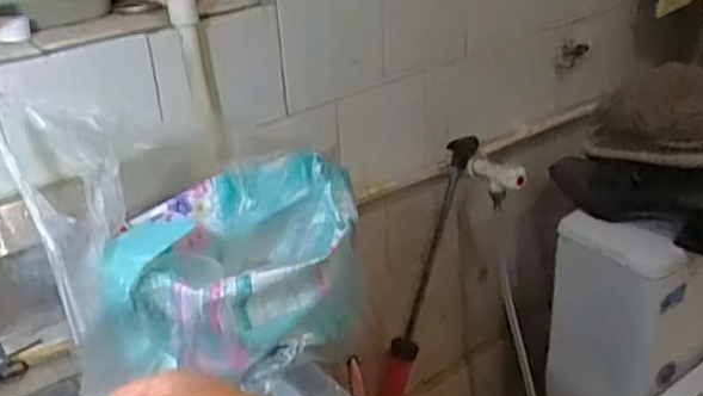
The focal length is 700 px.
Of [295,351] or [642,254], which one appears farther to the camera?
[642,254]

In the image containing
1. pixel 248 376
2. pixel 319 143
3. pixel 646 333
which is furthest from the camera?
pixel 646 333

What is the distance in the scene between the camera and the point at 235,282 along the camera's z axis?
1.838ft

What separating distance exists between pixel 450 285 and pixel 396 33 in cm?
47.1

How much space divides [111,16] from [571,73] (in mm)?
715

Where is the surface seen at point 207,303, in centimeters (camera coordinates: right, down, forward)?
(-11.5, 8.4, 55.6)

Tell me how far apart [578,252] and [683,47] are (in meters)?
0.41

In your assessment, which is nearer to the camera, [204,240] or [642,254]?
[204,240]

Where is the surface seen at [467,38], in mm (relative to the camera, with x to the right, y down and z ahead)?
(161, -221, 967)

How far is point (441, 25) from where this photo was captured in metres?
0.94

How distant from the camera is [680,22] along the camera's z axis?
1120 millimetres

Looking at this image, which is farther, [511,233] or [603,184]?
[511,233]

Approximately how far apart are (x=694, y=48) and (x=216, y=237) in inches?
33.52

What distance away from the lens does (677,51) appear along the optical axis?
1.14 meters

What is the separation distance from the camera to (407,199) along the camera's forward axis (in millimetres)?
1022

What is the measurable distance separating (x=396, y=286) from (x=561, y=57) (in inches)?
17.44

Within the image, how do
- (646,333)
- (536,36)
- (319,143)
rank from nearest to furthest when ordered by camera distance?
(319,143)
(646,333)
(536,36)

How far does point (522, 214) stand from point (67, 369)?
2.393 feet

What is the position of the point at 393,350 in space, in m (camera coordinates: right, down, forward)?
(0.065, 0.236, 1.078)

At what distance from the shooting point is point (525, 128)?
41.79 inches

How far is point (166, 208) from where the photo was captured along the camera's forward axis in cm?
66.9

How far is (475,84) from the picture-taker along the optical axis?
1015mm

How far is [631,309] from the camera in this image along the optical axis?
3.101 ft
